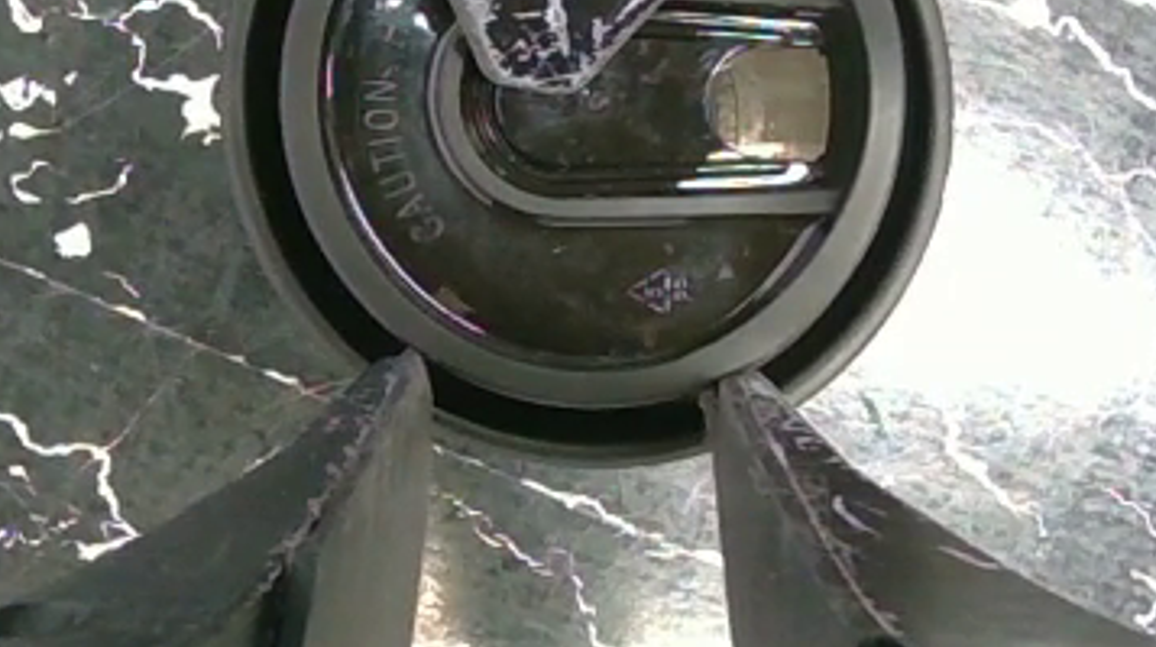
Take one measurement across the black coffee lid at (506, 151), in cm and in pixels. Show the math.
Real size ≈ 8.3 cm
Endpoints: (236, 135), (940, 177)
Apparent size = √((940 − 236)² + (177 − 135)²) = 705 px
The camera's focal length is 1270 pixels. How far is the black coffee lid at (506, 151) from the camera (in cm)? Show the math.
Distance = focal length × real size ÷ apparent size = 1270 × 8.3 ÷ 705 = 15.0 cm
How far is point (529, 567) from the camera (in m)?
0.252
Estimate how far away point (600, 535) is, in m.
0.253
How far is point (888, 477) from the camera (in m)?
0.256
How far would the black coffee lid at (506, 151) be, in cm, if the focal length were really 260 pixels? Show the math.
Distance = focal length × real size ÷ apparent size = 260 × 8.3 ÷ 705 = 3.1 cm
